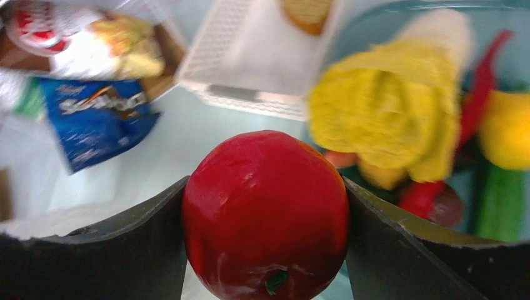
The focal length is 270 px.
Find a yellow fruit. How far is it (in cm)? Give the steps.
Location: (505, 131)
Edge pixels: (504, 92), (504, 168)
Span in the image = 168 - 92 = 76 px
Real span ~ 7.1 cm
Distance = focal length * real span / span in the image = 270 * 7.1 / 76 = 25.2 cm
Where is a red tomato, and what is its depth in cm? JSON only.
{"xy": [265, 219], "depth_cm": 9.0}
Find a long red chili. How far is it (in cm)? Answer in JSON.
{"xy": [484, 75], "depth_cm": 26.9}
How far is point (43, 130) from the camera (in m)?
0.596
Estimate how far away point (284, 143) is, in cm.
10.6
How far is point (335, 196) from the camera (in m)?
0.099
